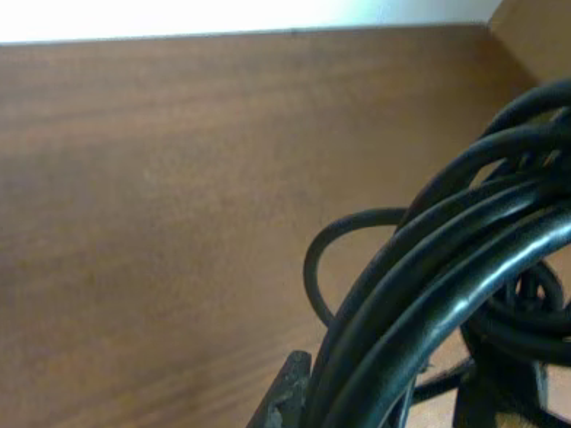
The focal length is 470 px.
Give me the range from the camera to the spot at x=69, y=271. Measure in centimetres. 38.8 centimeters.
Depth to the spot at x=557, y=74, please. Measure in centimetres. 77.6 centimeters.
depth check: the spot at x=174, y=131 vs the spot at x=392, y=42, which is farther The spot at x=392, y=42.
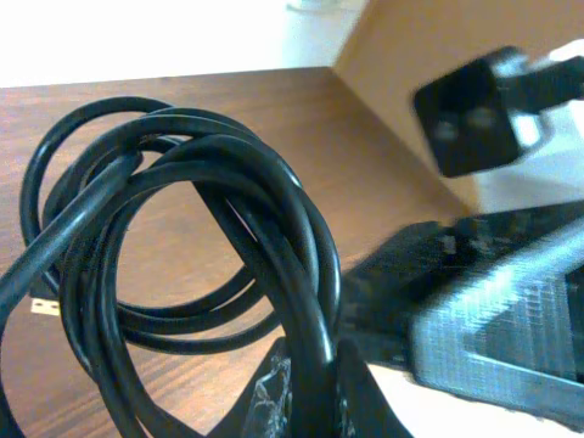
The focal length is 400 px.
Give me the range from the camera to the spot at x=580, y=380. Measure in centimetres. 9.6 centimeters.
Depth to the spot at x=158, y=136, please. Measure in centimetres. 11.7 centimeters.
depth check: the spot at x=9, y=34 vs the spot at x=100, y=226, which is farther The spot at x=9, y=34.
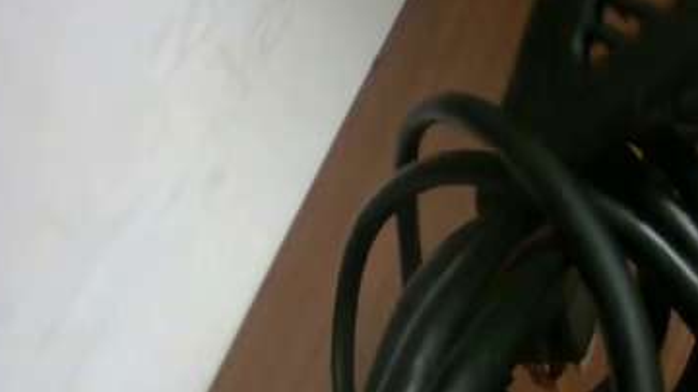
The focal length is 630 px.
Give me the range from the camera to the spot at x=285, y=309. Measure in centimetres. 57.8 centimeters.
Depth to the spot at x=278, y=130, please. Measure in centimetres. 62.5 centimeters.
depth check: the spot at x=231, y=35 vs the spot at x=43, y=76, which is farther The spot at x=231, y=35.
